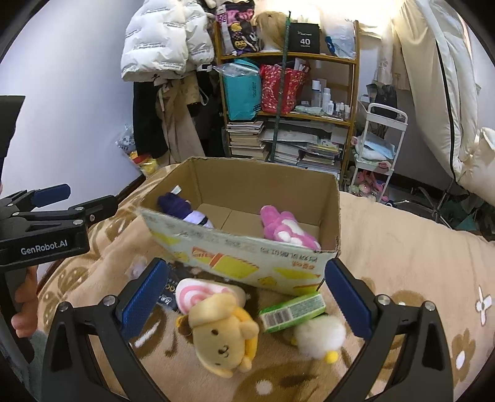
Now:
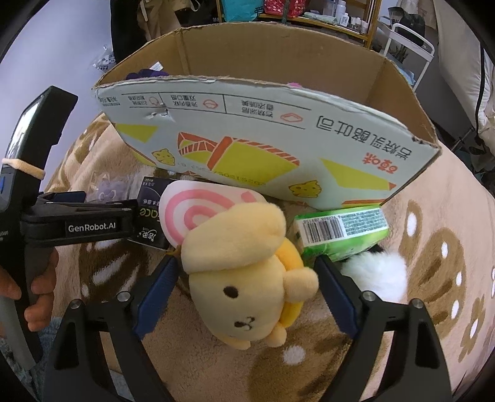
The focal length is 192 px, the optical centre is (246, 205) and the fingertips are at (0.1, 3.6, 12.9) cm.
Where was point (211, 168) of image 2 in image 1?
[211, 267]
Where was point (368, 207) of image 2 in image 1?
[309, 295]
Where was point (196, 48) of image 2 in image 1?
[204, 175]
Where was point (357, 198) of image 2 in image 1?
[301, 284]
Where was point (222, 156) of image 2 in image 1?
[218, 261]
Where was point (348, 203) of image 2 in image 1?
[297, 287]
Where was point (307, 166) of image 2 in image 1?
[264, 269]
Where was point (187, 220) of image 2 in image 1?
[191, 301]
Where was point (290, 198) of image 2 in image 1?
[260, 286]
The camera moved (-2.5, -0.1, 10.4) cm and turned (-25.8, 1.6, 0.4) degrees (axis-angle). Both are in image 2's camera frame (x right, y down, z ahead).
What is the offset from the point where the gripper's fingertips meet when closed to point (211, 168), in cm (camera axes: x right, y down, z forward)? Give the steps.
Match in image 1: (211, 267)
Lens distortion: too large to triangulate
Depth ≈ 15.5 cm
Right of the camera ≈ -3.0 cm
Down from the camera ≈ -3.0 cm
Offset = (right, down, depth) - fingertips = (-3.0, -3.0, 15.5) - (0.1, 3.6, 12.9) = (-3.1, -6.6, 2.6) cm
Between the fingers? no
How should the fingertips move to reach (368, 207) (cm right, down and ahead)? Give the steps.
Match in image 1: (309, 295)
Lens distortion: too large to triangulate
Depth ≈ 12.2 cm
Right of the camera ≈ 9.1 cm
Down from the camera ≈ 0.1 cm
Offset = (right, down, depth) - fingertips = (9.1, 0.1, 12.2) - (0.1, 3.6, 12.9) = (9.0, -3.5, -0.7) cm
Between the fingers? no
